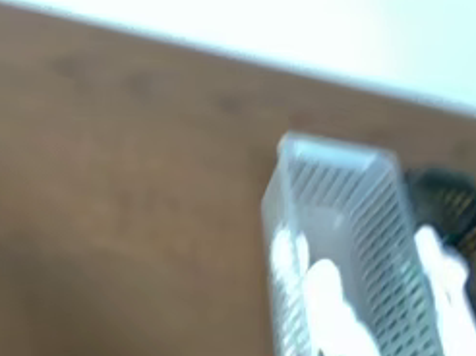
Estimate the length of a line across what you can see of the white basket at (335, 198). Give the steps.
True size ~ 14.1 cm
Opposite edges: (273, 328), (432, 310)
Size in pixels = sqrt((432 - 273)**2 + (328 - 310)**2) = 160 px
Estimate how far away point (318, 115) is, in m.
0.799
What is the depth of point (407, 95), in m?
0.872
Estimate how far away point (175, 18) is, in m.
0.777
